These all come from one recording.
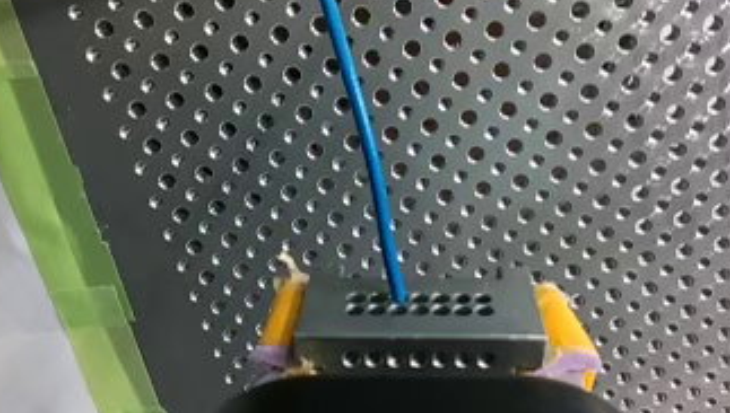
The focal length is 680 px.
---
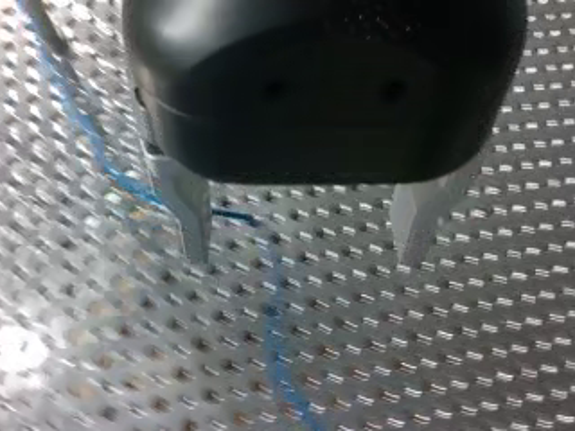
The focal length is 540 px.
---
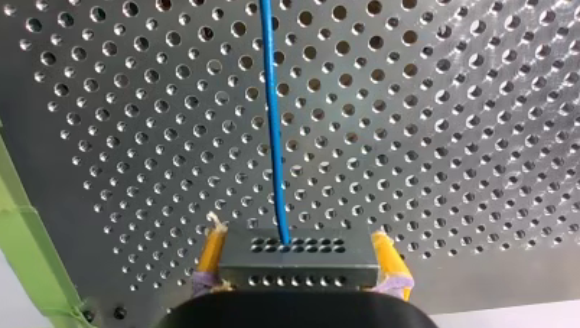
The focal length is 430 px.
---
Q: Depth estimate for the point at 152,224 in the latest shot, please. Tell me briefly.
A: Approximately 33.1 cm.
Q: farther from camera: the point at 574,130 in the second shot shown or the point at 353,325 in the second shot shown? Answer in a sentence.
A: It would be the point at 574,130 in the second shot shown.
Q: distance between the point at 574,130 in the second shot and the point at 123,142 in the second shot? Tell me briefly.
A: approx 30.3 cm
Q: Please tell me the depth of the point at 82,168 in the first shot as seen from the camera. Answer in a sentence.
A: The point at 82,168 in the first shot sits about 36.5 cm away.
